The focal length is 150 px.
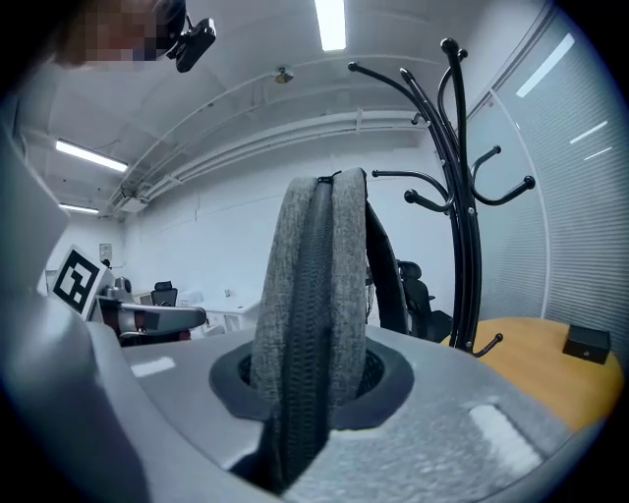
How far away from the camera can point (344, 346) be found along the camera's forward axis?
63 mm

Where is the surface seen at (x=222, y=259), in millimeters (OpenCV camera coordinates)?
(-1383, 176, 2024)

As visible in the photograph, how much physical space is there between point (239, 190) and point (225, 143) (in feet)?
2.699

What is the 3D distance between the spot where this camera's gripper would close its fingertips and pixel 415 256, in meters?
1.913

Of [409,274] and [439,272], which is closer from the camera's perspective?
[409,274]

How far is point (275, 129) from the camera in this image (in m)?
1.384

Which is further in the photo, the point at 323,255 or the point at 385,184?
the point at 385,184

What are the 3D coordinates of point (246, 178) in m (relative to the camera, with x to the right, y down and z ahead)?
(-1.039, -1.065, 2.021)

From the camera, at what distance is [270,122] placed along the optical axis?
1.714 metres

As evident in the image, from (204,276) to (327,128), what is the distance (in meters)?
2.746

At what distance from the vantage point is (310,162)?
190.4 centimetres

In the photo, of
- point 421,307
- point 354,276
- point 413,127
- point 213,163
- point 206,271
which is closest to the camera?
point 354,276

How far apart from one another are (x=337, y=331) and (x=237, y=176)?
8.528 feet

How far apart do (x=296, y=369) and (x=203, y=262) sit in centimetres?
268.9

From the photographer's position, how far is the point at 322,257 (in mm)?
79

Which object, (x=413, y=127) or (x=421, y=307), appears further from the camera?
(x=413, y=127)

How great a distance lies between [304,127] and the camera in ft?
4.593

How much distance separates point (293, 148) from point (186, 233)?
90.78 inches

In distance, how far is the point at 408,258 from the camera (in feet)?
5.284

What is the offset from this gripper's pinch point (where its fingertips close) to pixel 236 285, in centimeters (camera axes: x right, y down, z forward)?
(-112.9, 48.9, 187.4)

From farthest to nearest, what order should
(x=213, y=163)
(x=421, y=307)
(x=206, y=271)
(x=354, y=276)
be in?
(x=206, y=271) > (x=213, y=163) > (x=421, y=307) > (x=354, y=276)

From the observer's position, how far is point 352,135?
5.989 ft

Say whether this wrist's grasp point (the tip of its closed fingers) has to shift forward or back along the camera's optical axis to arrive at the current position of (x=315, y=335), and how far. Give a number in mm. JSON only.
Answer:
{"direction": "back", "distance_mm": 40}

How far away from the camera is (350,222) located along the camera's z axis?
84 millimetres

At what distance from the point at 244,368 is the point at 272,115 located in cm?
263.3

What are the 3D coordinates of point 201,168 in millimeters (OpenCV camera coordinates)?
(-1614, -1146, 1676)

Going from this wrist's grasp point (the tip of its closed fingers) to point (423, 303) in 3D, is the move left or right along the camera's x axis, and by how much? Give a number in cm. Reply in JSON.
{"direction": "right", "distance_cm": 81.3}
